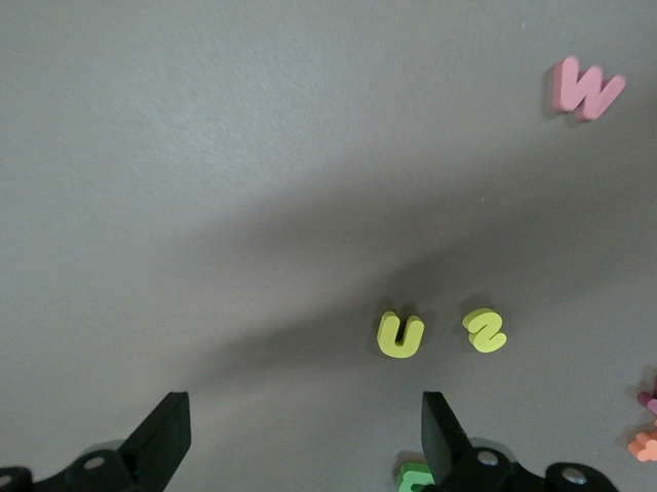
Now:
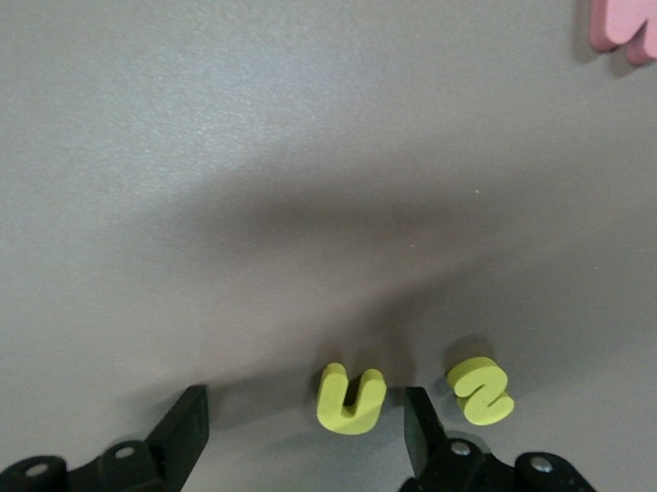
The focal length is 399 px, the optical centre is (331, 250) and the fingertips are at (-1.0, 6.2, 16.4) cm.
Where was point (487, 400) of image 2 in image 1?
[488, 335]
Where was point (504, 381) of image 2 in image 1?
[500, 323]
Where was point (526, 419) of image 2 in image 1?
[515, 348]
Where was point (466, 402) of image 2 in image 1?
[475, 336]
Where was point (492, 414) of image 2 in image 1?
[492, 345]
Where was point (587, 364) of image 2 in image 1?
[556, 310]
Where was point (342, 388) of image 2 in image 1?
[396, 327]
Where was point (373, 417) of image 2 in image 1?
[415, 346]
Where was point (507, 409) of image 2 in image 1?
[502, 341]
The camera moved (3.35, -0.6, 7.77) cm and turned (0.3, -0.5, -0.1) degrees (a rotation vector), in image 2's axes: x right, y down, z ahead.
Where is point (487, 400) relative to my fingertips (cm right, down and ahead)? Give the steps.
Same point in image 1: (488, 335)
Lens distortion: small
Corrected for the turn = (488, 335) rotated by (-0.3, 0.5, 0.1) degrees = (492, 338)
Disparity in y = 338 - 400 = -62 px
Pixels from centre = 338 - 250 = 88 px
Depth = (focal length * move down - pixels from centre * move ahead) / disparity = (399 * (-0.6) - 88 * 7.77) / (-62) = (-239.4 - 683.76) / (-62) = -923.16 / (-62) = 14.9 cm
Right of the camera = (x - centre x) * depth / focal length = (487 - 331) * 14.9 / 399 = 5.8 cm
Down from the camera = (y - centre y) * depth / focal length = (400 - 250) * 14.9 / 399 = 5.6 cm
Offset = (right, down, depth) - fingertips = (5.8, 5.6, 14.9) - (-1.0, 6.2, 16.4) = (6.8, -0.6, -1.5) cm
Between the fingers? no
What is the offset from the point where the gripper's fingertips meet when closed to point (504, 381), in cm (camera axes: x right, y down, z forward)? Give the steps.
Same point in image 1: (500, 323)
Lens distortion: small
Corrected for the turn = (500, 323) rotated by (-0.3, 0.5, 0.1) degrees = (504, 326)
Disparity in y = 326 - 381 = -55 px
Pixels from centre = 326 - 250 = 76 px
Depth = (focal length * move down - pixels from centre * move ahead) / disparity = (399 * (-0.6) - 76 * 7.77) / (-55) = (-239.4 - 590.52) / (-55) = -829.92 / (-55) = 15.1 cm
Right of the camera = (x - centre x) * depth / focal length = (504 - 331) * 15.1 / 399 = 6.5 cm
Down from the camera = (y - centre y) * depth / focal length = (381 - 250) * 15.1 / 399 = 5.0 cm
Offset = (right, down, depth) - fingertips = (6.5, 5.0, 15.1) - (-1.0, 6.2, 16.4) = (7.5, -1.2, -1.3) cm
Between the fingers? no
